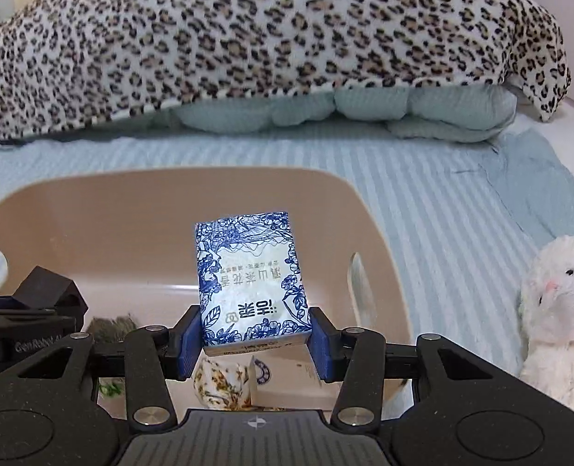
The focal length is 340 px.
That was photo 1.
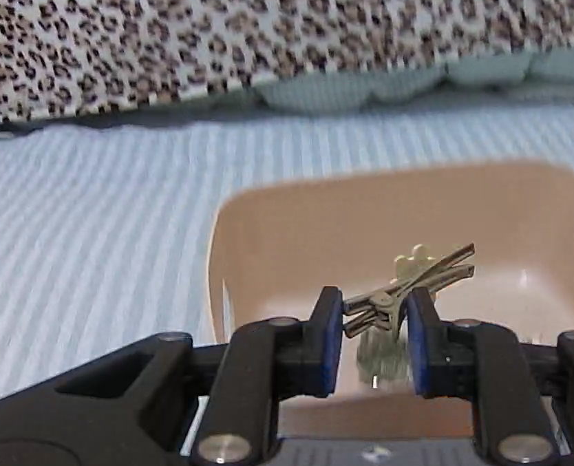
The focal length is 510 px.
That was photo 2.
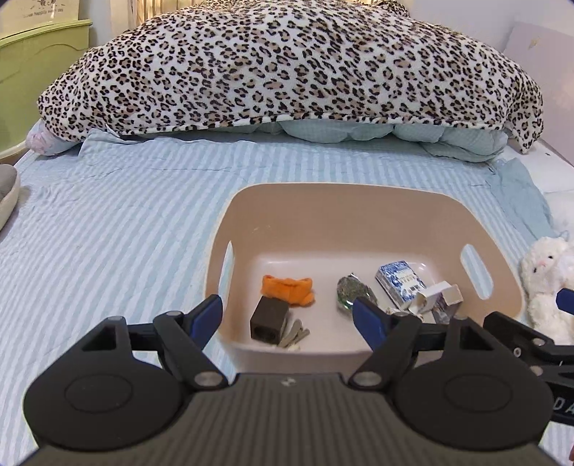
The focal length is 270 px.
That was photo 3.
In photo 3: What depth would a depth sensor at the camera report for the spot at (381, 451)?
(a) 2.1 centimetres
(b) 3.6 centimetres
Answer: b
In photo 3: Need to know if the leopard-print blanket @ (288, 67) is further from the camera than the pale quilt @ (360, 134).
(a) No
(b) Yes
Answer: a
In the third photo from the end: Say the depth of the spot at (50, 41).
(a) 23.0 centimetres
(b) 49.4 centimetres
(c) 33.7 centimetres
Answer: b
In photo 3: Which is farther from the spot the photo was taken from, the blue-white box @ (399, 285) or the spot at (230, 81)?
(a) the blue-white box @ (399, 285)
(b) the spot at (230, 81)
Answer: b
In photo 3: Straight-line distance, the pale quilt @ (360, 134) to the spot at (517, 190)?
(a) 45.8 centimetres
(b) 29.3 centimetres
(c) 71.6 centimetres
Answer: a
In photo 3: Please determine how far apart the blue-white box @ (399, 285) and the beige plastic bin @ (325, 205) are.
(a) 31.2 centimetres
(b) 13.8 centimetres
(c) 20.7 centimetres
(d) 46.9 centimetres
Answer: b
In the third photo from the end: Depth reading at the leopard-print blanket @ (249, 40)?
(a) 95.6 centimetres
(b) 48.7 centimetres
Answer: b
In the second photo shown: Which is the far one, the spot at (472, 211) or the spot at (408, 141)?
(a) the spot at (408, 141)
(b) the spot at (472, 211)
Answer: a
